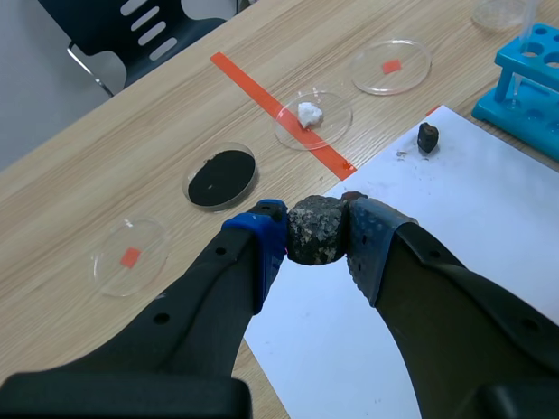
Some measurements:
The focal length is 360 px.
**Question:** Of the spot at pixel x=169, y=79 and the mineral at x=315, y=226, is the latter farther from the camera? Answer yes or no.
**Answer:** no

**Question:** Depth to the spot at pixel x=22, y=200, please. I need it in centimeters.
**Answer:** 49.2 cm

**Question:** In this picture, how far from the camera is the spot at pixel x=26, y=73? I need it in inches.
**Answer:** 37.8 in

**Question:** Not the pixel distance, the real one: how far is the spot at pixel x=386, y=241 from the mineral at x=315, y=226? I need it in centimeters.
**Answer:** 3.1 cm

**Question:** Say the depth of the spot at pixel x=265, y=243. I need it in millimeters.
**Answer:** 123 mm

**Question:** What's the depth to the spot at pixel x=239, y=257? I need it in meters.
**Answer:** 0.106 m

